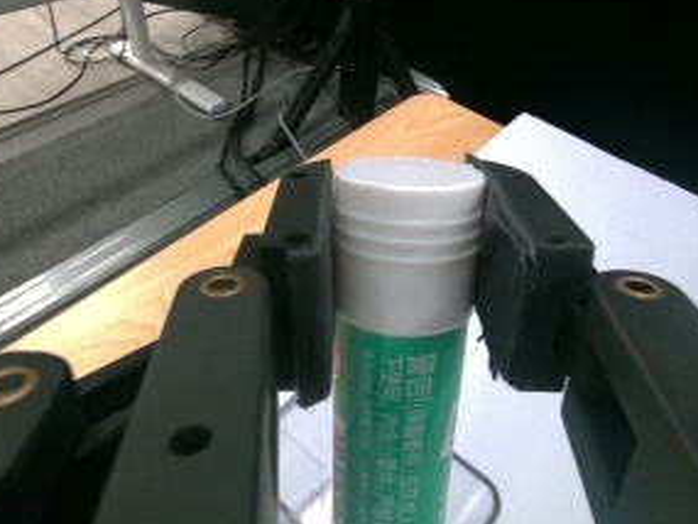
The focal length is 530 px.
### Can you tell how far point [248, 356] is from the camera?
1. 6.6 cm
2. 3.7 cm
1.

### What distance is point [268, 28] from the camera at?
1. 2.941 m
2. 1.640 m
2.

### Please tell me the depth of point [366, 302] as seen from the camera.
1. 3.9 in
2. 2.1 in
1.

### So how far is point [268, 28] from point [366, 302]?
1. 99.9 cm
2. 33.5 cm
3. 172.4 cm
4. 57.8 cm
3.

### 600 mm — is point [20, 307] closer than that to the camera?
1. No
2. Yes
1.

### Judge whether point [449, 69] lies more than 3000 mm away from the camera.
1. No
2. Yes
1.

